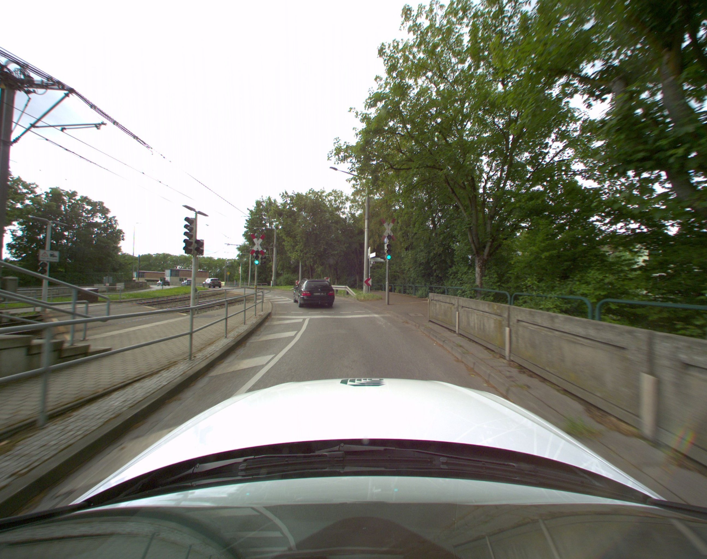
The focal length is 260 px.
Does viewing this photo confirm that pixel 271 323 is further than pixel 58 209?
No

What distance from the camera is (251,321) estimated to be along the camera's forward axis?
28.5 feet

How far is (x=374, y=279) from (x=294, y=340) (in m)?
27.1

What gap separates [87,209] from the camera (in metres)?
27.1

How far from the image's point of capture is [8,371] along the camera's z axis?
351 cm

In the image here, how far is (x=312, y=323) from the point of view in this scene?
29.4 feet

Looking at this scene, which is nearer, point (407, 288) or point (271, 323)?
point (271, 323)

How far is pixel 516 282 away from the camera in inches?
396

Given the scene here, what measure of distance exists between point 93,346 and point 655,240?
527 inches

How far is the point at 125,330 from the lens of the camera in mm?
7090

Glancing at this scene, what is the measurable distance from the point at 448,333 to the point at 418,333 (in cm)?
93

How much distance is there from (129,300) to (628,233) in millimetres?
25050

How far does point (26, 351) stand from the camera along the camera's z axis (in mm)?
3700

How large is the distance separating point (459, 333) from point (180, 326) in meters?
7.73

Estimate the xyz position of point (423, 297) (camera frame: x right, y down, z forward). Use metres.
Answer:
(4.36, 1.33, 17.73)

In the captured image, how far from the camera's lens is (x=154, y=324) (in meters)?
8.17

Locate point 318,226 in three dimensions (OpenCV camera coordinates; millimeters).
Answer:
(-4301, -5549, 28722)

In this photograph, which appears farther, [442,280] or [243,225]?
[243,225]

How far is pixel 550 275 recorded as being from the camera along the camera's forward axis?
8366mm

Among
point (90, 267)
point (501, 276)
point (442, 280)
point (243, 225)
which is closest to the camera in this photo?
point (501, 276)

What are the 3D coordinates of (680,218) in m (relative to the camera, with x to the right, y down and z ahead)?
(4.87, -0.88, 4.00)

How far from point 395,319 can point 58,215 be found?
3344 cm

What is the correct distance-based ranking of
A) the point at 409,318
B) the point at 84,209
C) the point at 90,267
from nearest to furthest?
the point at 409,318, the point at 84,209, the point at 90,267
